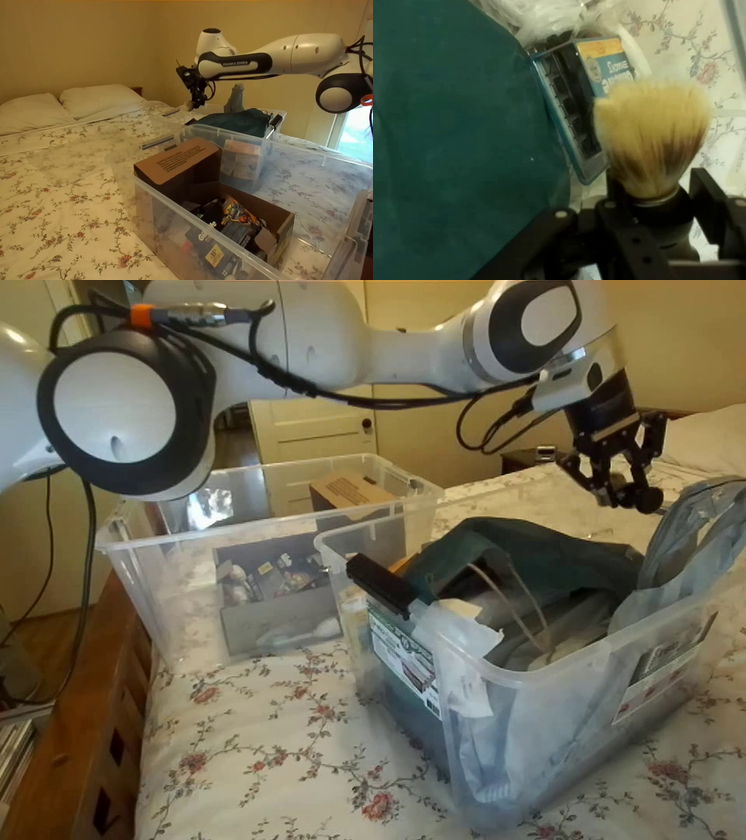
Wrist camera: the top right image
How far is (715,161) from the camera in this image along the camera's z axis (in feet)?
1.643

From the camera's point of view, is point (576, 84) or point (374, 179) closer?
point (374, 179)

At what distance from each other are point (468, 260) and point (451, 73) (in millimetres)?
94

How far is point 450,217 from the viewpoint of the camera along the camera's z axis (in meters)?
0.167

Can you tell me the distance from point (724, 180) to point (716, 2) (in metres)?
0.277

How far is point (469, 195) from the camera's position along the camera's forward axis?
0.170 m

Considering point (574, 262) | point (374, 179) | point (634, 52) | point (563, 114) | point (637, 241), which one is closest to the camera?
point (637, 241)

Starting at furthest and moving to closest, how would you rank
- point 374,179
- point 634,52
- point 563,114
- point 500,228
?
point 634,52 → point 563,114 → point 500,228 → point 374,179

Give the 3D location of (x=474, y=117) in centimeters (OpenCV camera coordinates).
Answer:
(-4.2, -1.1, 17.4)

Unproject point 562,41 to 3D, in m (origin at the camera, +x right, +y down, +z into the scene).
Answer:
(0.002, -0.074, 0.249)

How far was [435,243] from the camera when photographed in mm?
165

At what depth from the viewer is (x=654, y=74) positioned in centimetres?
43.9

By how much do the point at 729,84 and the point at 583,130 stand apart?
1.143 feet

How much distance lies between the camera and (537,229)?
10.9 cm

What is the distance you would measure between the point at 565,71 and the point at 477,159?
0.326 ft

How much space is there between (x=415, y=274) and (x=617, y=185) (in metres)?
0.104

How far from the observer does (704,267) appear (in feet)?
0.291

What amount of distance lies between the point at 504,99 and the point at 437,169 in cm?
5.4

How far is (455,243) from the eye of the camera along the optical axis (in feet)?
0.558

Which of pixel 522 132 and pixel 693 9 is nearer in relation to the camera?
pixel 522 132

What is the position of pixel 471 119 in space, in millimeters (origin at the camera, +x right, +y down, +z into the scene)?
(-44, -11, 172)

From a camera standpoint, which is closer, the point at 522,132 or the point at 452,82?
the point at 452,82

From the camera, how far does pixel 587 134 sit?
0.822ft
